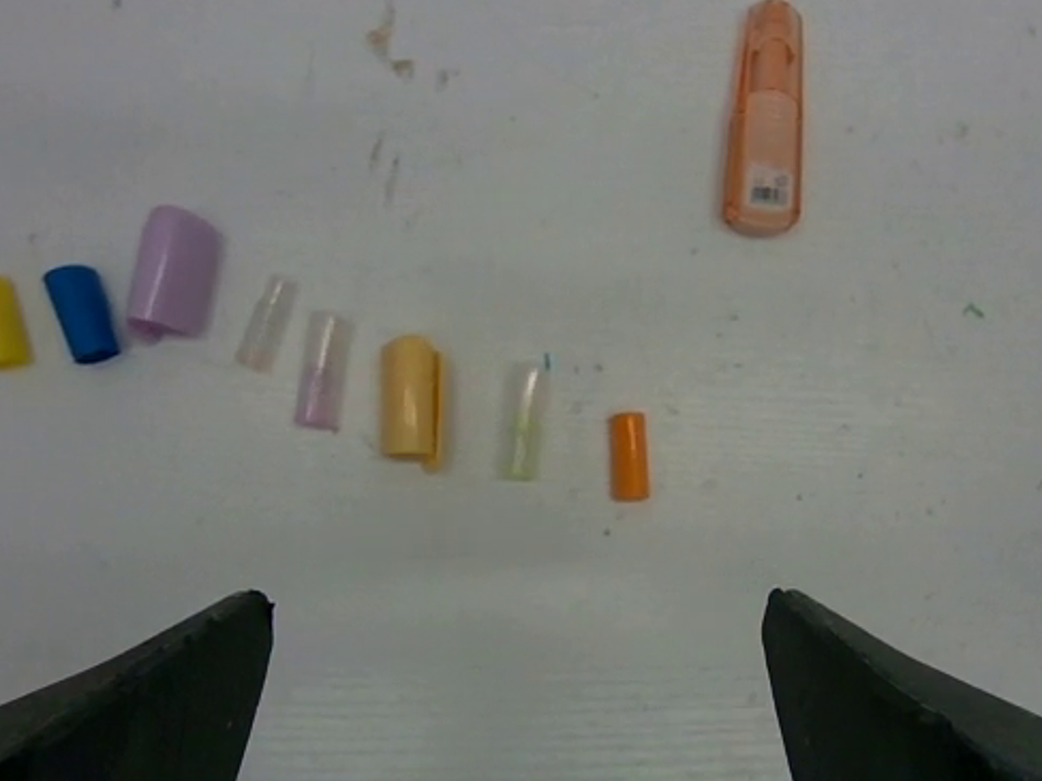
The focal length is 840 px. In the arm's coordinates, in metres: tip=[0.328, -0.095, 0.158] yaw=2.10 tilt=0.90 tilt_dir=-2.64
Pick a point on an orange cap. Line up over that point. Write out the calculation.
Orange cap: pixel (630, 424)
Where the gripper would land: (526, 556)
Gap right in the picture ≈ 0.035 m
Gap up in the picture ≈ 0.047 m
Picture right, in the arm's axes = (cos(yaw), sin(yaw)) = (cos(2.10), sin(2.10)) = (-0.505, 0.863)
Picture up, in the arm's axes = (-sin(yaw), cos(yaw)) = (-0.863, -0.505)
Move = gap right × picture right + gap up × picture up = 0.035 × (-0.505, 0.863) + 0.047 × (-0.863, -0.505) = (-0.058, 0.006) m
Goal = tip + move = (0.328, -0.095) + (-0.058, 0.006) = (0.270, -0.089) m
Length of the move = √((-0.058)² + 0.006²) = 0.058 m
Lined up before moving (within 0.02 m)? 0.058 ≥ 0.02, so no
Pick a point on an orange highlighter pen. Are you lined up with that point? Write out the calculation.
Orange highlighter pen: pixel (762, 189)
Where the gripper would land: (526, 556)
Gap right in the picture ≈ 0.081 m
Gap up in the picture ≈ 0.129 m
Picture right, in the arm's axes = (cos(yaw), sin(yaw)) = (cos(2.10), sin(2.10)) = (-0.505, 0.863)
Picture up, in the arm's axes = (-sin(yaw), cos(yaw)) = (-0.863, -0.505)
Move = gap right × picture right + gap up × picture up = 0.081 × (-0.505, 0.863) + 0.129 × (-0.863, -0.505) = (-0.152, 0.005) m
Goal = tip + move = (0.328, -0.095) + (-0.152, 0.005) = (0.176, -0.090) m
Length of the move = √((-0.152)² + 0.005²) = 0.152 m
Lined up (within 0.02 m)? 0.152 ≥ 0.02, so no
